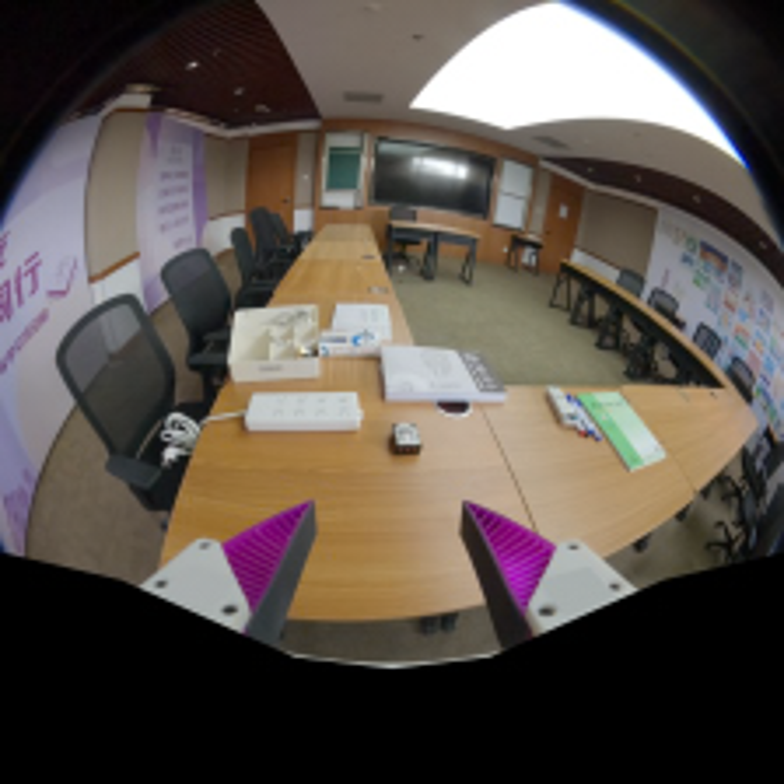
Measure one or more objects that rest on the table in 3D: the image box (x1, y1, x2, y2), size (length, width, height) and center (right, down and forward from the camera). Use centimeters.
- white power strip: [245, 392, 364, 430]; [22.1, 7.9, 2.9]; [-16.8, 4.5, 56.9] cm

